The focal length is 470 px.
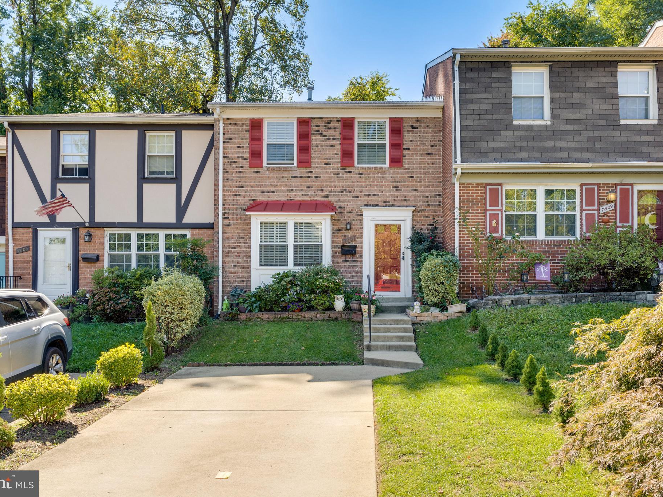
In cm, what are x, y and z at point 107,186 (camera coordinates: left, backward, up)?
(659, -1373, 183)

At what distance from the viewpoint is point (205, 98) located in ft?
80.0

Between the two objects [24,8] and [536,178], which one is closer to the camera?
[536,178]

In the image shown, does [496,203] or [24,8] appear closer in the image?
[496,203]

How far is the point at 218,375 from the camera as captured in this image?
8233mm

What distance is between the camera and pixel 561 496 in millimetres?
3535

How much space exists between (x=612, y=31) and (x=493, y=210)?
20757 mm

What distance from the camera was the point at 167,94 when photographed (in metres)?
23.1

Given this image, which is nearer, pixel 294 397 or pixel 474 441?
pixel 474 441

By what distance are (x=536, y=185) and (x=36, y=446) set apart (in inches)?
455

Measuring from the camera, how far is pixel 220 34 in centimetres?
2478

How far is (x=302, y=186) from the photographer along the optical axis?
43.6ft

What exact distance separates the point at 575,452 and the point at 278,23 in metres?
26.2

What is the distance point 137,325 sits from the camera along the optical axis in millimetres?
11285

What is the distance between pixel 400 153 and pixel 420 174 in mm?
821

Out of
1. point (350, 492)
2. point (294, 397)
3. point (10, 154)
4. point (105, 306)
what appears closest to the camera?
point (350, 492)

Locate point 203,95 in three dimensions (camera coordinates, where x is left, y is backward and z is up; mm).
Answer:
(6649, -24322, 7967)

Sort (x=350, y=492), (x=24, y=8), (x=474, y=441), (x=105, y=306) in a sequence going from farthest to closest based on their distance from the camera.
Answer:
(x=24, y=8) > (x=105, y=306) > (x=474, y=441) > (x=350, y=492)

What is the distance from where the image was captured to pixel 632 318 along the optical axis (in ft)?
12.4

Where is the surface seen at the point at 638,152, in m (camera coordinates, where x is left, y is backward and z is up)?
(-7.76, -11.82, 2.42)

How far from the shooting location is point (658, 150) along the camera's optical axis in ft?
38.7

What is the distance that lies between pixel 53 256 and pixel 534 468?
14133 mm

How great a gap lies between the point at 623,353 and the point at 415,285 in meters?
8.63
